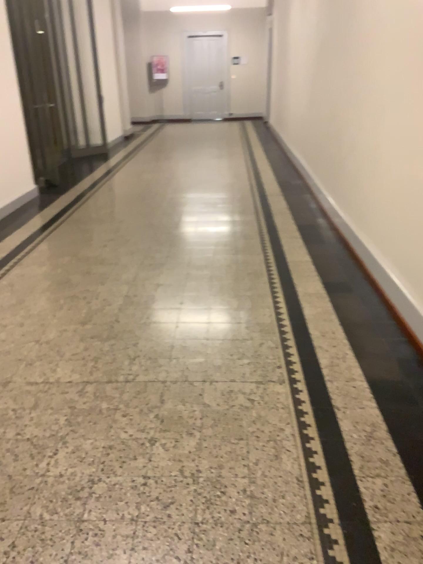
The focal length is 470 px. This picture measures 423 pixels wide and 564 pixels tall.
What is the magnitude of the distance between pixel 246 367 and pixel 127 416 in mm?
671

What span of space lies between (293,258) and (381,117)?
1.26 m

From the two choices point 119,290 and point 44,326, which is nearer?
point 44,326

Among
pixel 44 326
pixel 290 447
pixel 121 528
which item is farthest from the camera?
pixel 44 326

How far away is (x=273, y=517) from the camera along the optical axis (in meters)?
1.64

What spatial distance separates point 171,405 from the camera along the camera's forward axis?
219cm

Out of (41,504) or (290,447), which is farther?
(290,447)

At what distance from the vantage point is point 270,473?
1814 mm

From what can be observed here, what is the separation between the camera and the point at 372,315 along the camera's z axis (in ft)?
9.64

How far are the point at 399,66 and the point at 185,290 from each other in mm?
2134

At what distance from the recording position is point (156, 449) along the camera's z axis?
1938 mm

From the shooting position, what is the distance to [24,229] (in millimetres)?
4672

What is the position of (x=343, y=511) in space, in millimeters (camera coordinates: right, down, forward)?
(466, 823, 1650)

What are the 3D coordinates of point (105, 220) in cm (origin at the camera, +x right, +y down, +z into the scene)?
(-109, -58, 492)

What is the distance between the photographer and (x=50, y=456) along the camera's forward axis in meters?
1.92

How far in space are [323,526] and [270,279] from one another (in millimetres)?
2060

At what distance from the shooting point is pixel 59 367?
2484mm

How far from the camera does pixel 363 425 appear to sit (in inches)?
80.5

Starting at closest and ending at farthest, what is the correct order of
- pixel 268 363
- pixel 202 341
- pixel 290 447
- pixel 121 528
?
1. pixel 121 528
2. pixel 290 447
3. pixel 268 363
4. pixel 202 341

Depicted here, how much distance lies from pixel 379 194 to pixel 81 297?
2327 mm

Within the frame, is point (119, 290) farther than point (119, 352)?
Yes

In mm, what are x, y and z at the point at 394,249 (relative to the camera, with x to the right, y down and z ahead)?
(1250, -183, 3207)

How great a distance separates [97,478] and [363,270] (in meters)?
2.51
